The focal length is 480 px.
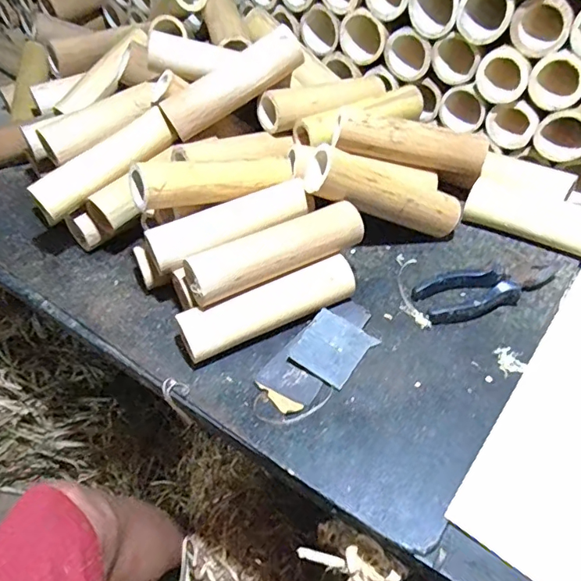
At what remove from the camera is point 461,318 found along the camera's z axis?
48.6cm

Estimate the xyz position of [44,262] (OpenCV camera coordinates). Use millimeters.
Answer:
(-304, -34, 598)

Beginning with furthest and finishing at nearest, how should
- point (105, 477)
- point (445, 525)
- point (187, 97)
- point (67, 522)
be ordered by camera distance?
point (105, 477) > point (187, 97) > point (67, 522) > point (445, 525)

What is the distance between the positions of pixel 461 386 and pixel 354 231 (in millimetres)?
181

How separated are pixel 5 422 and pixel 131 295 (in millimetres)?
560

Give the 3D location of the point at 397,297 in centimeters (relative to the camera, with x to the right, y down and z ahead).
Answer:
(11.6, 0.8, 52.1)

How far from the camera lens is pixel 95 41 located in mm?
748

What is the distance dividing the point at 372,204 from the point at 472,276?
0.429 feet

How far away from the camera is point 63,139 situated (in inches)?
23.15

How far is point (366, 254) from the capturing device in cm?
57.7

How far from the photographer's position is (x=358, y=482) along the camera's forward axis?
38.2 cm

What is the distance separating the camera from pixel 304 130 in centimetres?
60.5

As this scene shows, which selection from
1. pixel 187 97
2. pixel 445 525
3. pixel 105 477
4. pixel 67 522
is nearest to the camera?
pixel 445 525

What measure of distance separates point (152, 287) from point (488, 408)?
1.178ft

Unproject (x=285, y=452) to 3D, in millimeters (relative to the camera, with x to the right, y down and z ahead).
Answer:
(-4, 135, 404)

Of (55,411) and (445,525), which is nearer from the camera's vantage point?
(445,525)

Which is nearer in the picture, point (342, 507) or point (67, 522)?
point (342, 507)

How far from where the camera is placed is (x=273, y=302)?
47.7 cm

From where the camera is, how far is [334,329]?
481mm

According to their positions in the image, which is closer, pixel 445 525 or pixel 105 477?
pixel 445 525

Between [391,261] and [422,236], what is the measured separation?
0.198ft

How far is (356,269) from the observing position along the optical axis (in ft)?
1.83

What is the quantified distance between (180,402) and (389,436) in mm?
194
